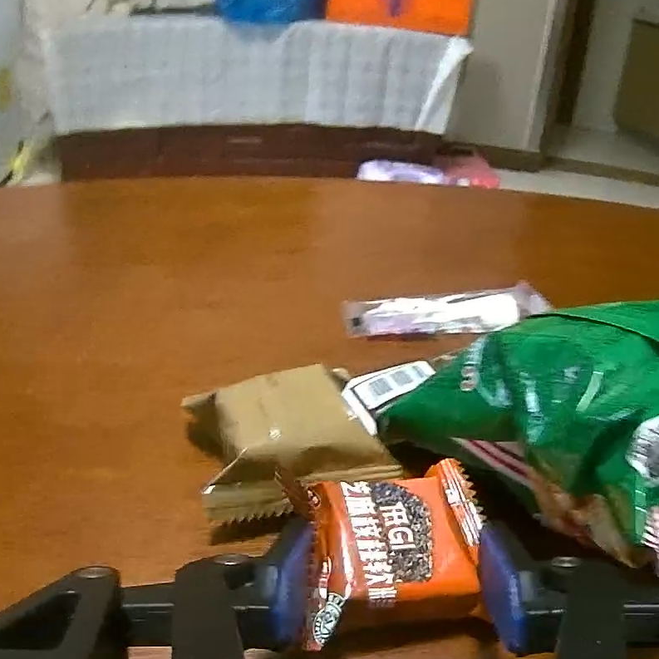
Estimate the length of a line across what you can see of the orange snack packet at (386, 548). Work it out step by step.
Real span ≈ 3.4 cm
Edges: (375, 482), (400, 621)
Span in the image = √((400 - 375)² + (621 - 482)²) = 141 px
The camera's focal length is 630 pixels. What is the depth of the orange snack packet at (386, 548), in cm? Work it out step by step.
Distance from the camera = focal length × real span / span in the image = 630 × 3.4 / 141 = 15.2 cm
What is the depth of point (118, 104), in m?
1.555
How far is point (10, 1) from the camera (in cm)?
145.3
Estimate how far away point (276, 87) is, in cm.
163.2
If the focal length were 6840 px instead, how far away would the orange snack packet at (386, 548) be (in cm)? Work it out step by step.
Distance from the camera = focal length × real span / span in the image = 6840 × 3.4 / 141 = 164.9 cm
